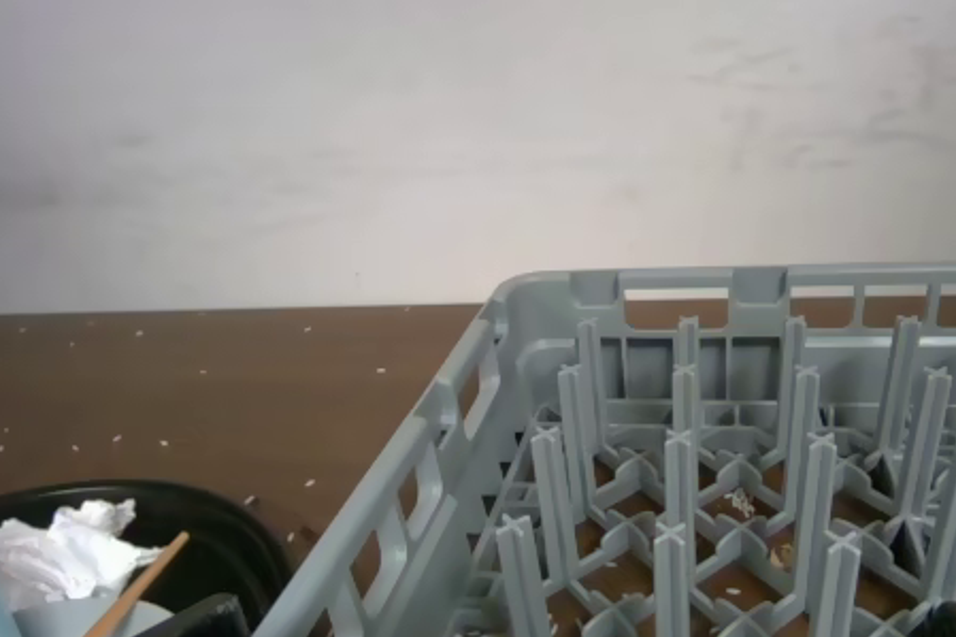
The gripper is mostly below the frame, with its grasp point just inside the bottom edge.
Operator: Relative to the hand, does the white tissue at (x=60, y=563) fall on the left or right?
Robot: left
Operator: What's the distance to the white tissue at (x=60, y=563) from the camera position?
Robot: approx. 13.6 in
